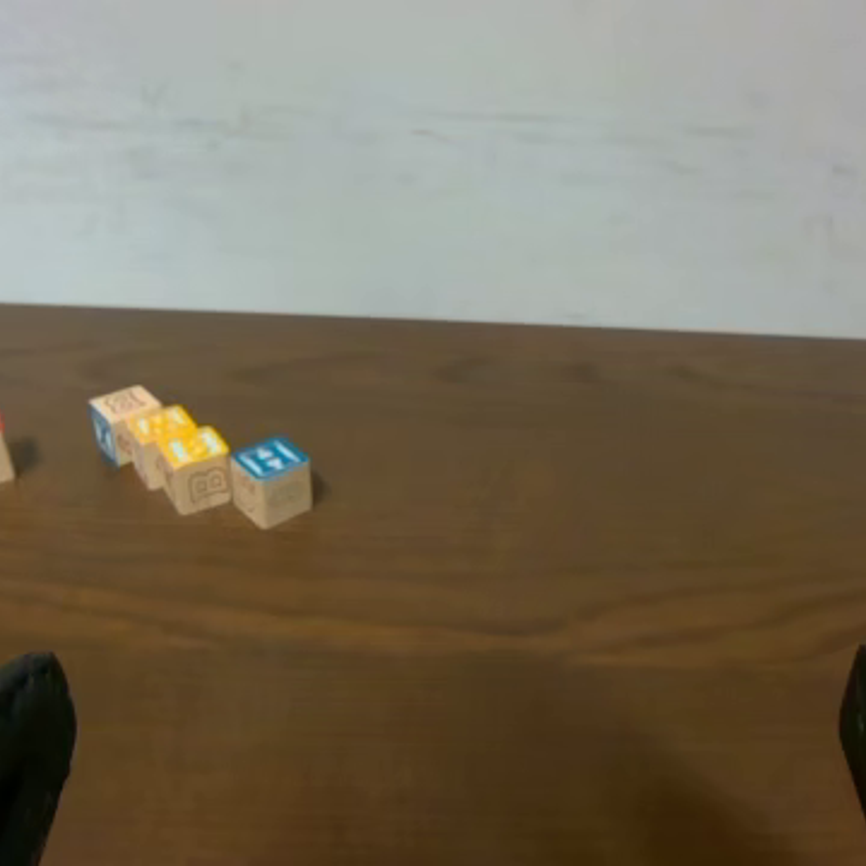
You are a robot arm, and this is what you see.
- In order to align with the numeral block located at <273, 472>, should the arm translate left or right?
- Left
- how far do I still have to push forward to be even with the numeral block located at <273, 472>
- ~25.9 cm
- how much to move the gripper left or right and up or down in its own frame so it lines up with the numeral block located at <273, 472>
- Left by 8.2 cm and down by 10.3 cm
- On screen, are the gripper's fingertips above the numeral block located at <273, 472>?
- No
